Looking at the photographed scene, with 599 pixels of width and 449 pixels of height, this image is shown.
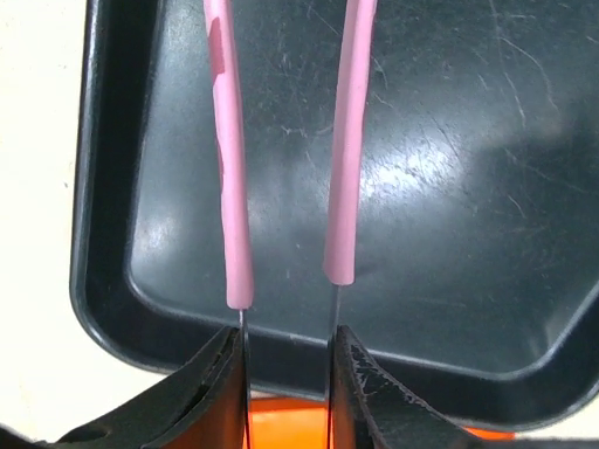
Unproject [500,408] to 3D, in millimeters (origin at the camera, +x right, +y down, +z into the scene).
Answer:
(102, 94, 246)

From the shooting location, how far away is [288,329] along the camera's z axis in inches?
9.38

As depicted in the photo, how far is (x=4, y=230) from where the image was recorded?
213 mm

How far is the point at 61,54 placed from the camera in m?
0.178

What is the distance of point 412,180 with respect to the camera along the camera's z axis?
0.659ft

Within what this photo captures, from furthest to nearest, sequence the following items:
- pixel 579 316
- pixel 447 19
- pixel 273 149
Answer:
1. pixel 579 316
2. pixel 273 149
3. pixel 447 19

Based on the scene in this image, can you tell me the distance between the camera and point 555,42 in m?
0.175

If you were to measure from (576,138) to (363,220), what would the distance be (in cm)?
8.8

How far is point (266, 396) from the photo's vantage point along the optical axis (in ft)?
0.849

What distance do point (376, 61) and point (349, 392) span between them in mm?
126

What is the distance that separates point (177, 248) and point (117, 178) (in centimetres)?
4.1

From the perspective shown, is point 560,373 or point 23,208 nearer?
point 23,208

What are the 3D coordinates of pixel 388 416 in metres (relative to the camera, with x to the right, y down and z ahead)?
(0.014, 0.031, 0.079)

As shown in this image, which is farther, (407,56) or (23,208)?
(23,208)

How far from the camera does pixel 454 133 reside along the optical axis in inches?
7.53

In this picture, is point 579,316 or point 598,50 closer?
point 598,50

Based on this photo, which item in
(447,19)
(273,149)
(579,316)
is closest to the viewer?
(447,19)

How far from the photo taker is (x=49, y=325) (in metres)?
0.238

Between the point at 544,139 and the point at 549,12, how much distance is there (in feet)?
0.151

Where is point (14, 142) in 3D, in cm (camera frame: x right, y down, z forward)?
(-10.7, -3.1, 19.3)

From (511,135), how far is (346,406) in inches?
5.68

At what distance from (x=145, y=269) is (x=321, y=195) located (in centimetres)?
8.4

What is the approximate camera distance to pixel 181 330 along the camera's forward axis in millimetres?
230
